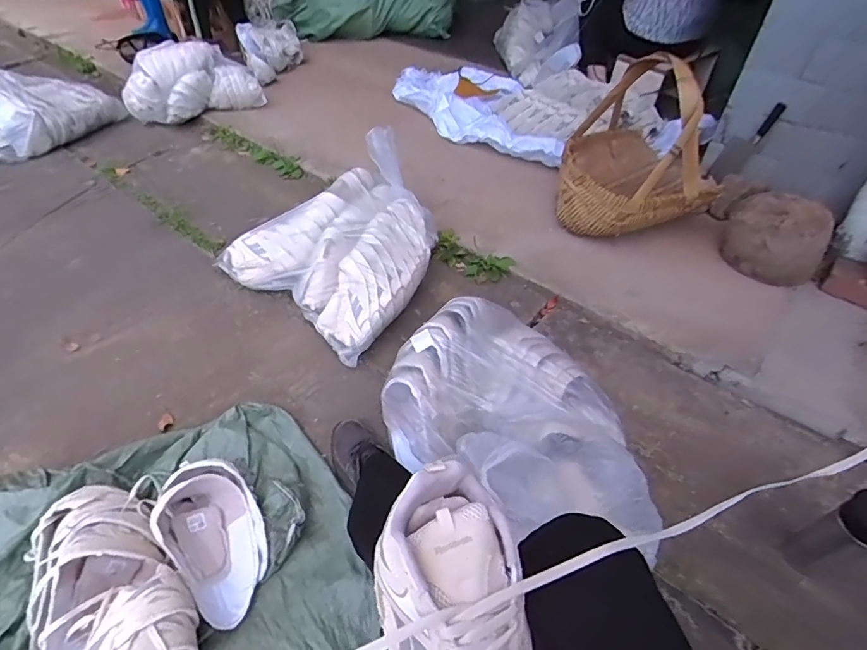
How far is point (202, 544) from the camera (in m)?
0.727
